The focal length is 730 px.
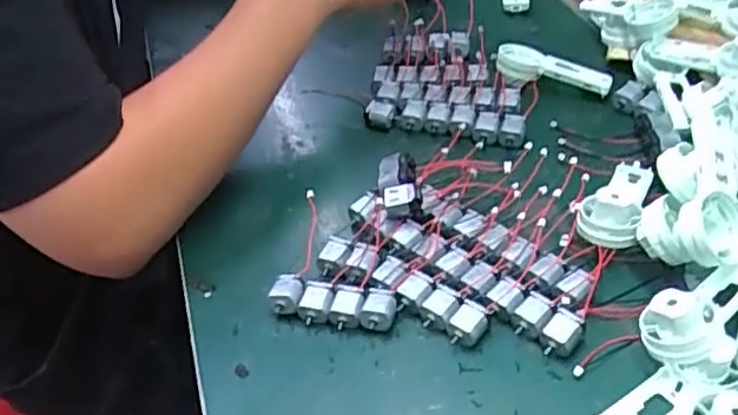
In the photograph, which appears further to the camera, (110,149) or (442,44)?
(442,44)

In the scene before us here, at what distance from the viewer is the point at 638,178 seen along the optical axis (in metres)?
0.505

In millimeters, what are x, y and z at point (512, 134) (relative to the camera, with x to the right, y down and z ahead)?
(107, -54, 542)

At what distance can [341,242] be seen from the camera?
0.472 meters

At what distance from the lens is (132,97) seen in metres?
0.472

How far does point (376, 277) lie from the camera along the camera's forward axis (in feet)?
1.451

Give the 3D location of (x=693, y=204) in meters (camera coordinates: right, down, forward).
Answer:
(0.181, -0.002, 0.406)

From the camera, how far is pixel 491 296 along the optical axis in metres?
0.423

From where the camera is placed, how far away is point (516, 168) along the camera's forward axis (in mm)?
487

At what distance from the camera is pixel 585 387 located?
389 millimetres

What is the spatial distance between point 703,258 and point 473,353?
136 millimetres

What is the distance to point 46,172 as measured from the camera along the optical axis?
0.441 meters

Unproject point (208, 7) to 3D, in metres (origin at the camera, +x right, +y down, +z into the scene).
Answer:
(-0.160, -0.199, 0.724)

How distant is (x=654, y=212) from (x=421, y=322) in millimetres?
151

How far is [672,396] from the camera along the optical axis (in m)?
0.381

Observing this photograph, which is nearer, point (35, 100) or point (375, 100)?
point (35, 100)

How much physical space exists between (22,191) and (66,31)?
0.348 ft

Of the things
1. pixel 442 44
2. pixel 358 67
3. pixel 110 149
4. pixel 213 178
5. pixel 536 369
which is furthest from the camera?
pixel 358 67

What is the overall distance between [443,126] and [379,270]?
16.0 cm

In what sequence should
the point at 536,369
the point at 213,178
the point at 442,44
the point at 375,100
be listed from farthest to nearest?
the point at 442,44, the point at 375,100, the point at 213,178, the point at 536,369

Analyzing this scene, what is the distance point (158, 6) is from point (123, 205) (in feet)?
1.108

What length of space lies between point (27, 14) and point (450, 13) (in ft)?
1.194

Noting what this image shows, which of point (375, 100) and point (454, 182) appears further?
point (375, 100)
